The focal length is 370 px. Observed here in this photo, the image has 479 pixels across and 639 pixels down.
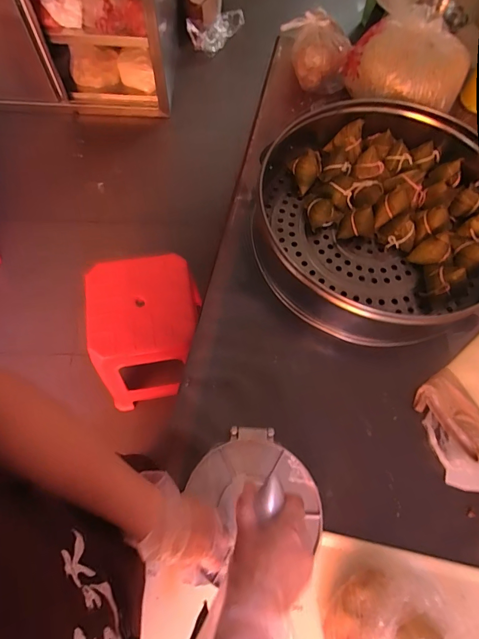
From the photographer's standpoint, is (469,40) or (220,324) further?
(469,40)

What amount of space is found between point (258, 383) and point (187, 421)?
0.427 ft

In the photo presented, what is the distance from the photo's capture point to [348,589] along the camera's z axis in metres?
0.480

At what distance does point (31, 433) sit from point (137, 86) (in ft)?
6.613

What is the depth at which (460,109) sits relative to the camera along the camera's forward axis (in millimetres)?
852

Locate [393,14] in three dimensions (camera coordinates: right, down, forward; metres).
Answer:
(0.284, -0.562, 0.677)

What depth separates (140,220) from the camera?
70.22 inches

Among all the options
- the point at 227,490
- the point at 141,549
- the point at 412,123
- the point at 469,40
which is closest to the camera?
the point at 141,549

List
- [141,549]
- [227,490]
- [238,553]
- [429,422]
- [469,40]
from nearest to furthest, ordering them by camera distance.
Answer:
[238,553]
[141,549]
[227,490]
[429,422]
[469,40]

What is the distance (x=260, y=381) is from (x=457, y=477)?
1.072 feet

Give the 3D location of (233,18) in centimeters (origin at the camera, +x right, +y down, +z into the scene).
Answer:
(-3.2, -157.0, 190.1)

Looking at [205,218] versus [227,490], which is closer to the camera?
[227,490]

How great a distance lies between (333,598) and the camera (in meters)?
0.484

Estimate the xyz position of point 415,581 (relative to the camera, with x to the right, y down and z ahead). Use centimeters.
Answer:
(22.3, 33.2, 47.8)

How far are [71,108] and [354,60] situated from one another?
62.83 inches

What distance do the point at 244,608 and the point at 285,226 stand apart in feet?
1.938

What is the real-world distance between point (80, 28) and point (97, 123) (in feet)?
1.371

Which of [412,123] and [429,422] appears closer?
[429,422]

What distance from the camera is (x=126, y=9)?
4.756 ft

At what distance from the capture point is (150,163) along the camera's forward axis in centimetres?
176.1

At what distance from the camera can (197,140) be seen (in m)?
1.662

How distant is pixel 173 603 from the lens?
493 millimetres

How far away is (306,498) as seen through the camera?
0.525 m
